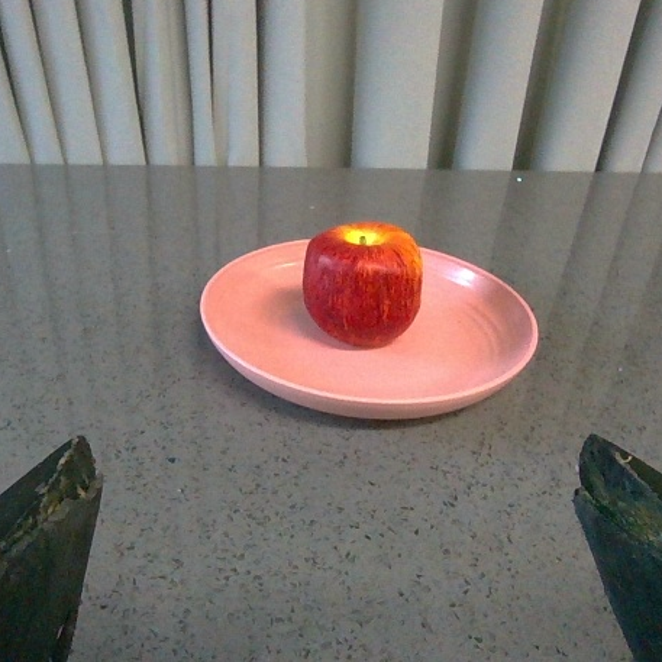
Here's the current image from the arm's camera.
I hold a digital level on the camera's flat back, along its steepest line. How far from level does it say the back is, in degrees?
60 deg

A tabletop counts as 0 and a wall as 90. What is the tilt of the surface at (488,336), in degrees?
26 deg

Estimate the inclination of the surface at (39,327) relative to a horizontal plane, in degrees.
0 deg

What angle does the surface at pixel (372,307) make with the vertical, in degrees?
3 deg

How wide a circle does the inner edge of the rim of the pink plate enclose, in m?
0.185 m

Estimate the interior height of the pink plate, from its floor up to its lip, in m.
0.023 m

